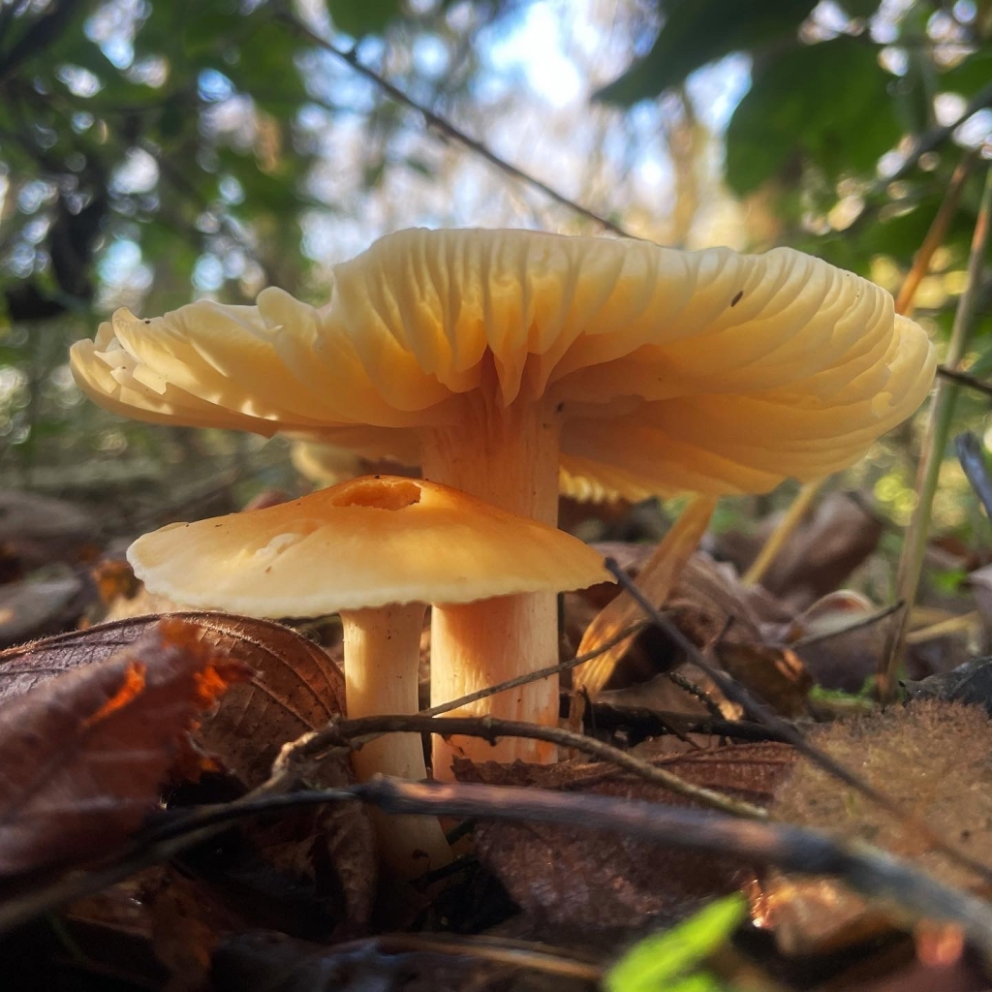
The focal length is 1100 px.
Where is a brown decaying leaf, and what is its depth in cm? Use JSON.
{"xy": [619, 863], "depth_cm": 7.9}
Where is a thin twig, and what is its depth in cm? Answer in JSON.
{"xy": [544, 735], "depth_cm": 8.2}
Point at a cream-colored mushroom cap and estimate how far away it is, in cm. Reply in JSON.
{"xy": [548, 343], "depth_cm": 9.2}
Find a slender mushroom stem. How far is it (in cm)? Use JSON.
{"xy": [500, 622], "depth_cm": 10.4}
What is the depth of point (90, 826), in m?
0.069
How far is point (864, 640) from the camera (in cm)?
14.4
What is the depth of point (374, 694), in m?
0.095
